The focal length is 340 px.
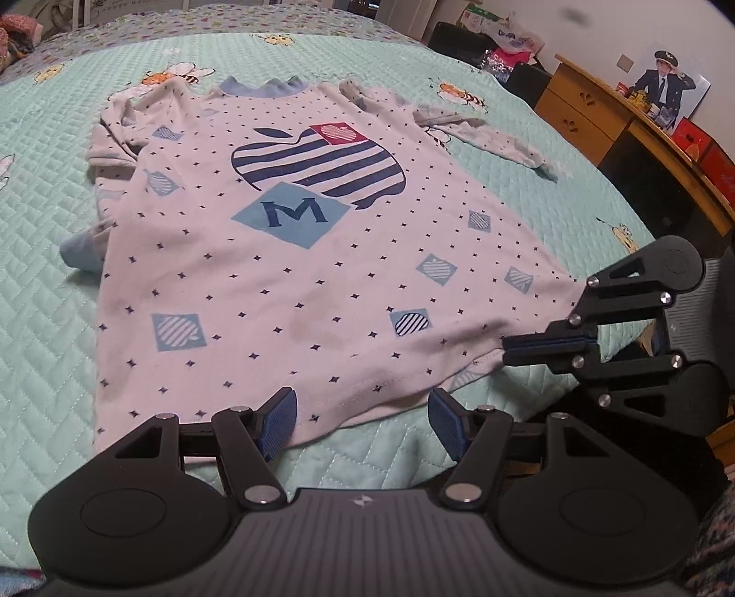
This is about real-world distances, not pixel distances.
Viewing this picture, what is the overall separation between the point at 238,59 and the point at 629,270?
67.9cm

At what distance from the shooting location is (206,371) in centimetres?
16.4

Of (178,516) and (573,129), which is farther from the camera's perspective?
(573,129)

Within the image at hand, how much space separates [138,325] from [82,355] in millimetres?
45

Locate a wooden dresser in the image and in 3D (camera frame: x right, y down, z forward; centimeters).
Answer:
[583,115], at (93.2, -82.6, 104.0)

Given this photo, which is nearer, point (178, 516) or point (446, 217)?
point (178, 516)

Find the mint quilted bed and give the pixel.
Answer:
(41, 293)

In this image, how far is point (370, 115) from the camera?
15.48 inches

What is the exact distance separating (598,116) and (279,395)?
155.6 centimetres

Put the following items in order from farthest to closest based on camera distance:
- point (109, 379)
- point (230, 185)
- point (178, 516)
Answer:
point (230, 185), point (109, 379), point (178, 516)

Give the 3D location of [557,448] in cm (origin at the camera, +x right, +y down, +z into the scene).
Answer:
(4.9, 3.5, 7.1)

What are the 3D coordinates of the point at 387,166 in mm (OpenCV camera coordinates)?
(26, -149, 329)

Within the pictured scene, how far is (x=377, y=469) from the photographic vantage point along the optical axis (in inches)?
6.49

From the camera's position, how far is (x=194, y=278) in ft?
0.634

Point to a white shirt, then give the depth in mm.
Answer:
(284, 276), 215 mm

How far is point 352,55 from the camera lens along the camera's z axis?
62.5 centimetres

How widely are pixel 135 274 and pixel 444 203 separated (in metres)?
0.272

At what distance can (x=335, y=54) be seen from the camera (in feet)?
1.972

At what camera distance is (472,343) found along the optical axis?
22.5 cm

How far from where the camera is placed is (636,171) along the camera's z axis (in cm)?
96.3
